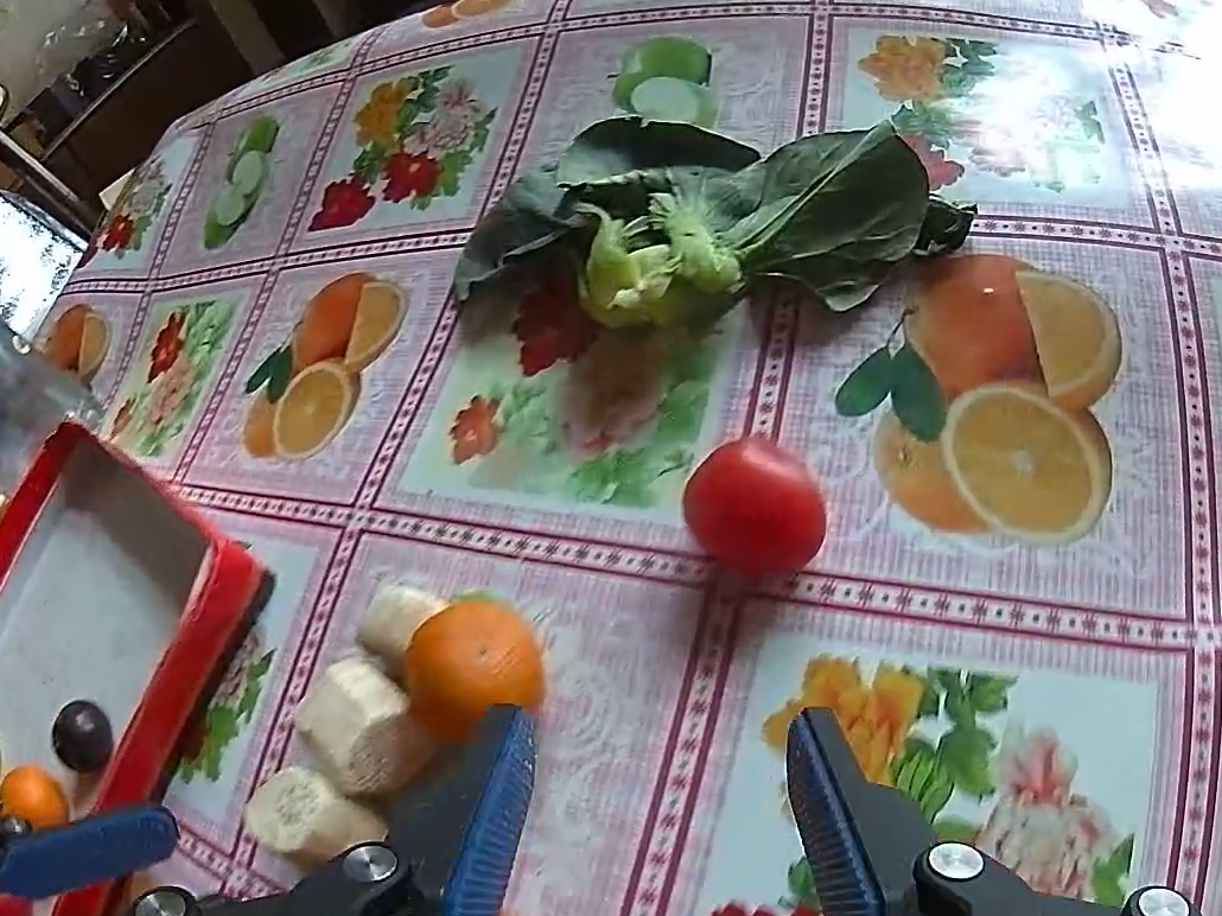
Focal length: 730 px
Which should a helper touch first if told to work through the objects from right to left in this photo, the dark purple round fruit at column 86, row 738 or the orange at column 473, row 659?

The orange.

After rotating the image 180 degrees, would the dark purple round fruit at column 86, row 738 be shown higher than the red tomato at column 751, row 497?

Yes.

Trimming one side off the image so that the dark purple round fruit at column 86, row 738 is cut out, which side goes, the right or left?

Left.

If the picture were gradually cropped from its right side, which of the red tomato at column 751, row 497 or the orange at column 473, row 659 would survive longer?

The orange.

